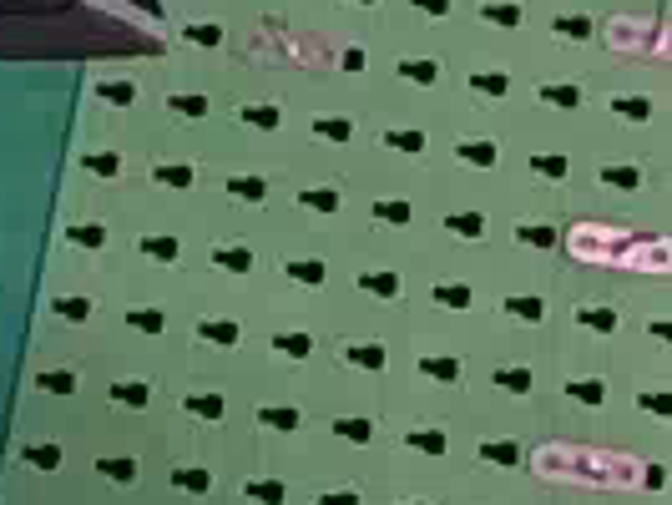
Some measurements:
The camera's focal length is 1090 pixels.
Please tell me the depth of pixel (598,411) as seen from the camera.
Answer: 71.3 cm
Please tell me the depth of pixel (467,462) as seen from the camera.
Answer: 72.7 cm
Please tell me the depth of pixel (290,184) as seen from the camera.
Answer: 77.6 cm
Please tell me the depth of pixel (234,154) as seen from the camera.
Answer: 78.7 cm
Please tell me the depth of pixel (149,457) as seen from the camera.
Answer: 77.0 cm
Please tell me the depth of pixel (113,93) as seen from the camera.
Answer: 82.2 cm
